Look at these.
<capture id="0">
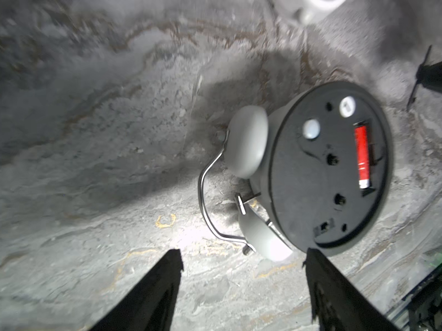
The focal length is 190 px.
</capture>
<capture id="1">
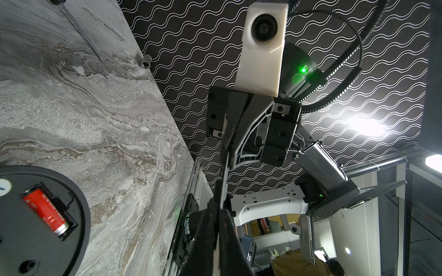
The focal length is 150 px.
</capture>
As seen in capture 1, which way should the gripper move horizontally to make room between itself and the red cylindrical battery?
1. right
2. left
1. right
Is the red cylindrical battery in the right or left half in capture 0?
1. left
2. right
2. right
